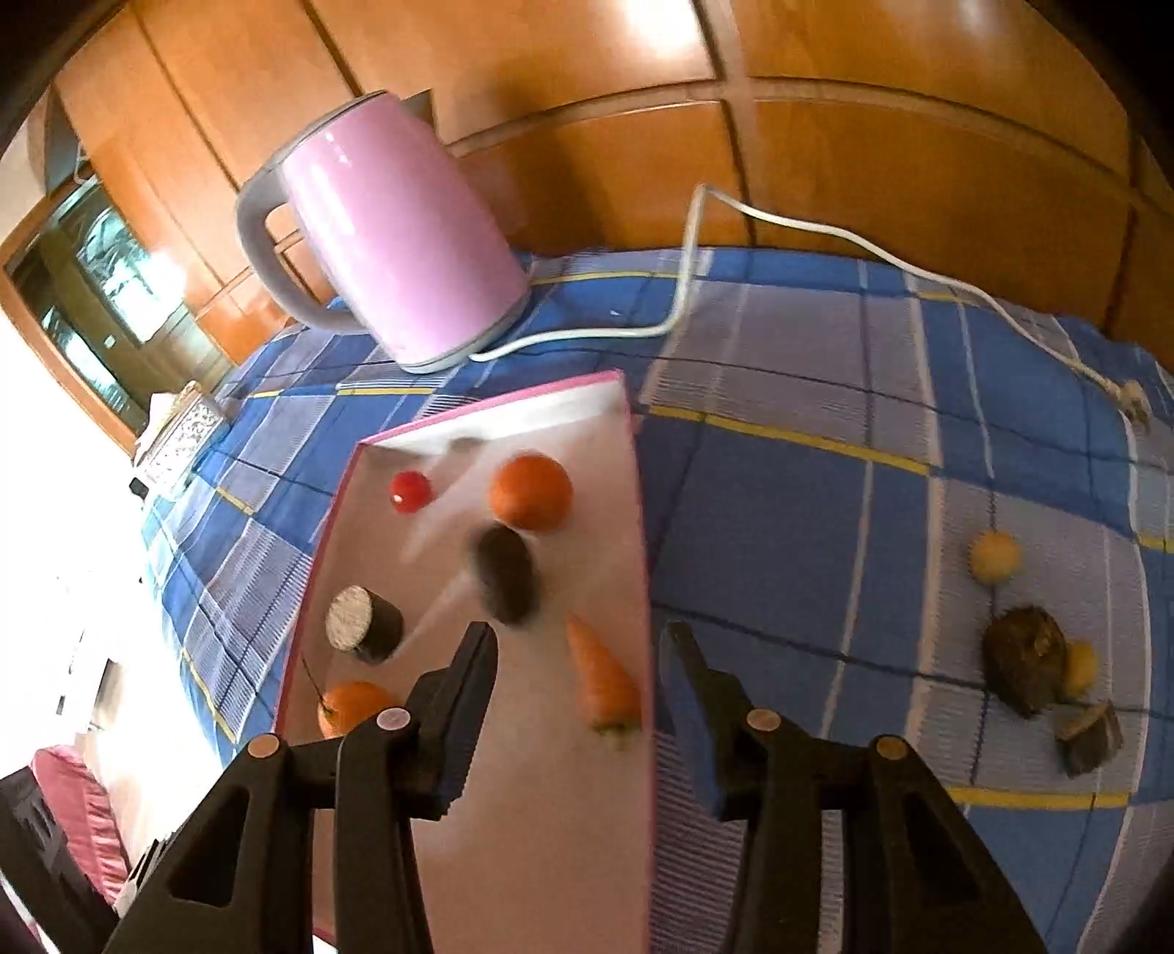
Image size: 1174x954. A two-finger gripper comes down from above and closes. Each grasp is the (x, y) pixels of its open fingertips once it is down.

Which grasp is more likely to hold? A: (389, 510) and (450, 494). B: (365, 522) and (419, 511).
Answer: A

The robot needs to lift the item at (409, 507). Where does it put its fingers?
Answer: [[379, 517], [463, 478]]

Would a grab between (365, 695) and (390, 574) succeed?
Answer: Yes

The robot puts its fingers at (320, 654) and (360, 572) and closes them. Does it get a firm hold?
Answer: No

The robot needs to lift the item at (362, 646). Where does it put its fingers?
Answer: [[354, 678], [397, 587]]

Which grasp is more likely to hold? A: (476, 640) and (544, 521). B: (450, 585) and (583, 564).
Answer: B

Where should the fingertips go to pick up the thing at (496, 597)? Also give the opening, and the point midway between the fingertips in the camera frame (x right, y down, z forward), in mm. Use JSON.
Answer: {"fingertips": [[470, 588], [557, 573]], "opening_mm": 46, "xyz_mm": [-30, 32, 209]}

